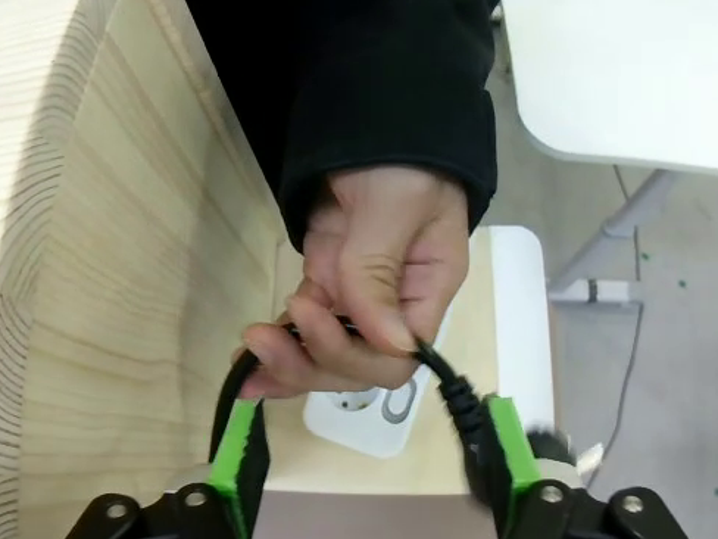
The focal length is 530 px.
[request] Can you tell how far point (686, 220) is from the camera? In cm, please.
[reply] 135.0 cm
[request] For this image, determine the depth of point (265, 245). In cm, please.
[reply] 36.4 cm
[request] Which is at a greater distance from the camera, point (686, 382) or point (165, 293)?
[reply] point (686, 382)
[request] does the camera sit more than 30 cm from point (409, 8)
(yes/no)
[reply] no
[request] closest to cam between point (706, 454) and point (38, 202)?
[reply] point (38, 202)
